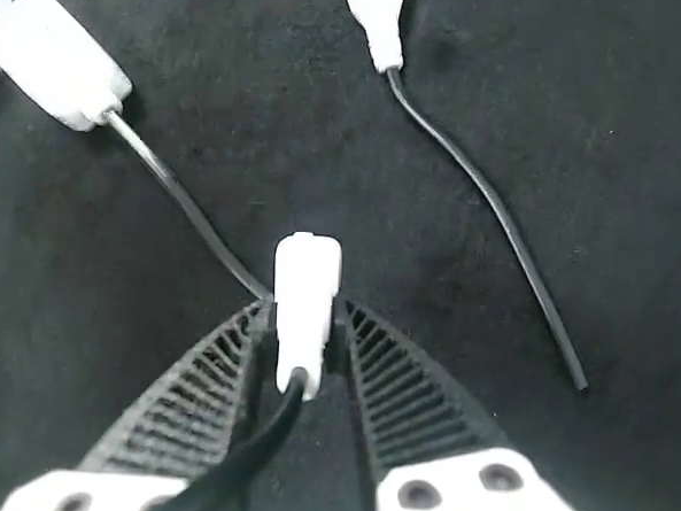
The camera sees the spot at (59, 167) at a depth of 0.203 m.
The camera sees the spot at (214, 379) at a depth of 0.100 m.
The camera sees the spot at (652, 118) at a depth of 0.176 m.
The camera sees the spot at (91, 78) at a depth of 0.193 m.
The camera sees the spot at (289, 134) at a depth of 0.193 m.
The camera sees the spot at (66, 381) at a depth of 0.188 m.
